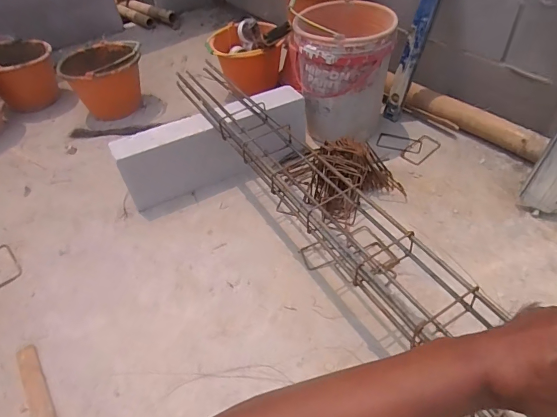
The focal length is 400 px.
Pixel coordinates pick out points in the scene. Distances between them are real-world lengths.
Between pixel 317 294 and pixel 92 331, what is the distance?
1.854 ft

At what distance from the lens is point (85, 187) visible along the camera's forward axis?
1.38 metres

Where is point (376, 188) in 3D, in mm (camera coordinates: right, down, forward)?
(315, -62, 1272)

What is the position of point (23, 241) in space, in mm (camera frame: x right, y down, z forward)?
(-780, 100, 1218)

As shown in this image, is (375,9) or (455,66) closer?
(375,9)

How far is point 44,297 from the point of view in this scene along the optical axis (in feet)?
3.44

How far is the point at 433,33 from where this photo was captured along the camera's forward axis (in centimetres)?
144.3

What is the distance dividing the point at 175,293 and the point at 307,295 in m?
0.34

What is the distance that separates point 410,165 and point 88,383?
3.736 feet

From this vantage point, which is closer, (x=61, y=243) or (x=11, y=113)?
(x=61, y=243)

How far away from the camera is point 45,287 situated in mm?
1069

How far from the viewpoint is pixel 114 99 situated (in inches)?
66.30

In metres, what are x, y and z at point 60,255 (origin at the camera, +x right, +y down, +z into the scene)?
(-0.623, 0.135, 1.138)

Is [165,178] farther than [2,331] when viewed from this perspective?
Yes

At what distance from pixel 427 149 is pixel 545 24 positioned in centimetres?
50.0

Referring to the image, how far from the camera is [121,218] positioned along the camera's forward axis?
125.5 centimetres

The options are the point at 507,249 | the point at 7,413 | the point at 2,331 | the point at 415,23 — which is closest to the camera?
the point at 7,413

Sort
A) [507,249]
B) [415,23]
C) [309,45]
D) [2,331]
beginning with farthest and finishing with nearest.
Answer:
1. [415,23]
2. [309,45]
3. [507,249]
4. [2,331]

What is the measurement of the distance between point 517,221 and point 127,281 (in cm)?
112.0

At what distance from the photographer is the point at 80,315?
39.62 inches

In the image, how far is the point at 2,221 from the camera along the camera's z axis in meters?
1.28

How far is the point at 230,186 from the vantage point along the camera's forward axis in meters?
1.38

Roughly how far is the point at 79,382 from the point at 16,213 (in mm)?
700
